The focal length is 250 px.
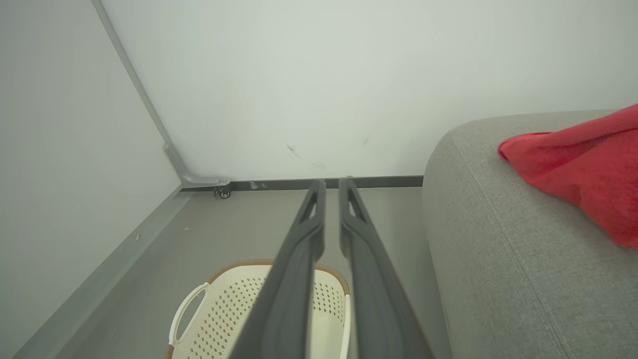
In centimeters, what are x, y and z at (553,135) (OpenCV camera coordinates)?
(25.6, -4.7, 25.9)

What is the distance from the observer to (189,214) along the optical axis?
38.31 inches

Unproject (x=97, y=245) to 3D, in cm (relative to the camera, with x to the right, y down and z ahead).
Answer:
(-64.2, 19.5, 69.4)

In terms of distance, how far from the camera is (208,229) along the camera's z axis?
2.897 feet

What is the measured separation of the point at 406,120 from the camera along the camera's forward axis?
0.76 m

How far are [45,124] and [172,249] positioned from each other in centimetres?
48.9

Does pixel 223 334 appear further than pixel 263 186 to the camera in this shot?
No

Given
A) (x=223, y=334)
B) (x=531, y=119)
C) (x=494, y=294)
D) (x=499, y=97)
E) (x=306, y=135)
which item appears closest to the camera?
(x=494, y=294)

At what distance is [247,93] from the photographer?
2.636ft

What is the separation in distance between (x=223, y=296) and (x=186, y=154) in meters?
0.68

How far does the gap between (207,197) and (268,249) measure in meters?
0.45

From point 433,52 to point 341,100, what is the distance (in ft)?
0.91

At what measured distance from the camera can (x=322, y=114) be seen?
79.7 cm

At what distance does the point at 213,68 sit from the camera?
775 millimetres

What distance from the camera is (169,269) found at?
0.76 metres

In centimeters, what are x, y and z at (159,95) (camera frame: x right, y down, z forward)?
(-56.8, -29.8, 86.8)

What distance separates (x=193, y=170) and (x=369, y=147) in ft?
2.42

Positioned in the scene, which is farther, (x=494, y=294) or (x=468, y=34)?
(x=468, y=34)

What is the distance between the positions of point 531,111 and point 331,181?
2.090 ft

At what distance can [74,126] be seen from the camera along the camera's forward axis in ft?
2.14

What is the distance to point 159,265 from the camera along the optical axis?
0.78 m

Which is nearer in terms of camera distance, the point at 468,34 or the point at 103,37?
the point at 468,34

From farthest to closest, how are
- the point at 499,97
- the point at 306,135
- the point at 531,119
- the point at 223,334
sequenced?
the point at 306,135 → the point at 499,97 → the point at 223,334 → the point at 531,119
